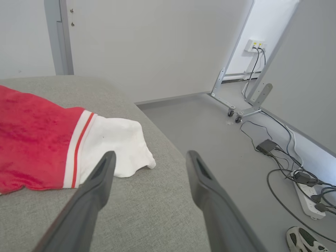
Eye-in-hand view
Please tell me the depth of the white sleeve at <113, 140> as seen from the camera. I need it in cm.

24.1 centimeters

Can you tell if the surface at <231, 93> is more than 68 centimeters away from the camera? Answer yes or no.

yes

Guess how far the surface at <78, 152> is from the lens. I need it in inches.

8.4 inches

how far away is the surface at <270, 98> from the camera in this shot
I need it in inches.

43.6 inches

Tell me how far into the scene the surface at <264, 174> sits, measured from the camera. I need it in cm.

78.2 centimeters

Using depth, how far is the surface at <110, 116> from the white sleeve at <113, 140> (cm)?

8.3 centimeters

